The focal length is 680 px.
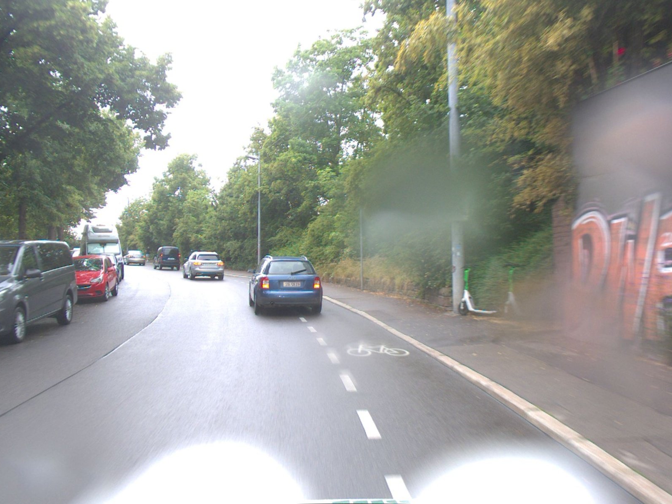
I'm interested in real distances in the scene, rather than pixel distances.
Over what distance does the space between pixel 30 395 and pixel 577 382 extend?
237 inches

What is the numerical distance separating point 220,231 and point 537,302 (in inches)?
1830

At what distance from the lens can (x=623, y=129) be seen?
9766mm

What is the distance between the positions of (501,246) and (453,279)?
1.54 metres

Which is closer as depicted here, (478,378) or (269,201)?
(478,378)

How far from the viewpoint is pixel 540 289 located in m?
14.1

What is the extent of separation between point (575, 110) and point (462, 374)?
16.9 feet

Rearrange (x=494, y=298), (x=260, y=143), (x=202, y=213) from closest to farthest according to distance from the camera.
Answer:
1. (x=494, y=298)
2. (x=260, y=143)
3. (x=202, y=213)

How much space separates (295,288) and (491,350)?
23.3 feet

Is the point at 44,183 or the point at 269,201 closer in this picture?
the point at 44,183

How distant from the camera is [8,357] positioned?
426 inches

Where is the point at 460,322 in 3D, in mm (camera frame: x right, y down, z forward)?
(2635, 1424, 14335)

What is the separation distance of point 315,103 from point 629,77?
2945 centimetres

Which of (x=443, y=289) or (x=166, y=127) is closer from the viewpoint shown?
(x=443, y=289)

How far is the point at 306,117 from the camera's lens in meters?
39.7

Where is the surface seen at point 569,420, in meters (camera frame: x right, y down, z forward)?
(2.06, 1.41, 5.94)

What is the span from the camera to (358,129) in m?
40.1

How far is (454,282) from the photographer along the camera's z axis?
670 inches

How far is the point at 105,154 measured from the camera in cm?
2509

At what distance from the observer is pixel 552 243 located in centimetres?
1497

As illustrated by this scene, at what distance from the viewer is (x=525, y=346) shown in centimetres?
1034

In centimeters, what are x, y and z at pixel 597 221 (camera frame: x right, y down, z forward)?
(409, -45, 1053)

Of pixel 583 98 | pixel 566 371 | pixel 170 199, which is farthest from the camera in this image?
pixel 170 199
